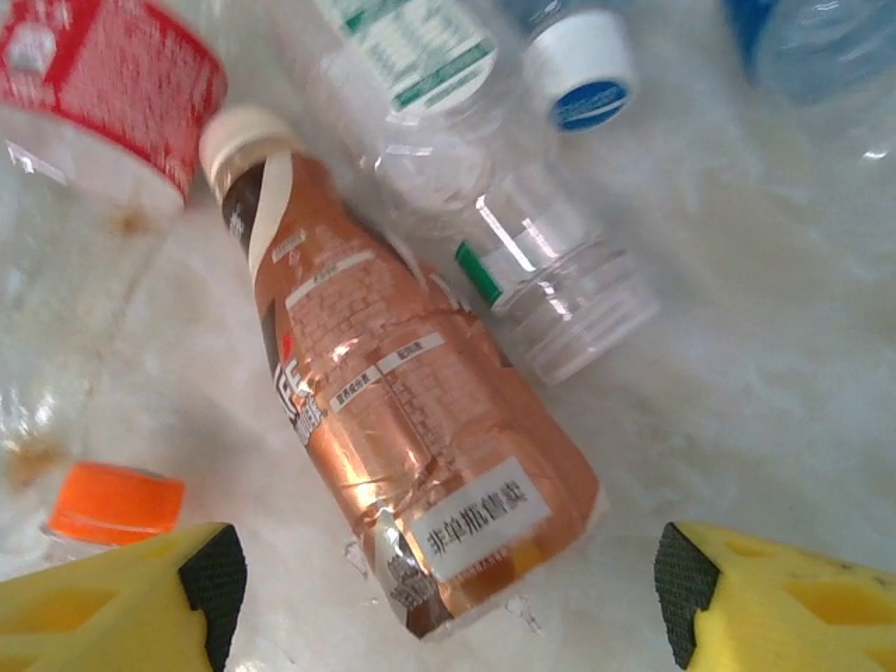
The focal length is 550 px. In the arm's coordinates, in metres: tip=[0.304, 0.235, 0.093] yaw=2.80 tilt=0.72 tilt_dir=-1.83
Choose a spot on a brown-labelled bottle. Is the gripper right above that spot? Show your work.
Brown-labelled bottle: pixel (408, 447)
Spot straight below the gripper: (456, 542)
Gap right in the image ≈ -0.010 m
Gap up in the image ≈ 0.019 m
Image right, in the arm's axes = (cos(yaw), sin(yaw)) = (cos(2.80), sin(2.80)) = (-0.942, 0.335)
Image up, in the arm's axes = (-sin(yaw), cos(yaw)) = (-0.335, -0.942)
Move = gap right * image right + gap up * image up = -0.010 * (-0.942, 0.335) + 0.019 * (-0.335, -0.942) = (0.003, -0.021) m
Goal = tip + move = (0.304, 0.235) + (0.003, -0.021) = (0.307, 0.214) m
Distance to move = sqrt(0.003^2 + (-0.021)^2) = 0.021 m
Lined up (within 0.02 m)? 0.021 >= 0.02, so no
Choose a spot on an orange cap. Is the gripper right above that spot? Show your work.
Orange cap: pixel (115, 504)
Spot straight below the gripper: (456, 542)
Gap right in the image ≈ -0.088 m
Gap up in the image ≈ 0.007 m
Image right, in the arm's axes = (cos(yaw), sin(yaw)) = (cos(2.80), sin(2.80)) = (-0.942, 0.335)
Image up, in the arm's axes = (-sin(yaw), cos(yaw)) = (-0.335, -0.942)
Move = gap right * image right + gap up * image up = -0.088 * (-0.942, 0.335) + 0.007 * (-0.335, -0.942) = (0.081, -0.036) m
Goal = tip + move = (0.304, 0.235) + (0.081, -0.036) = (0.385, 0.199) m
Distance to move = sqrt(0.081^2 + (-0.036)^2) = 0.089 m
Lined up (within 0.02 m)? 0.089 >= 0.02, so no
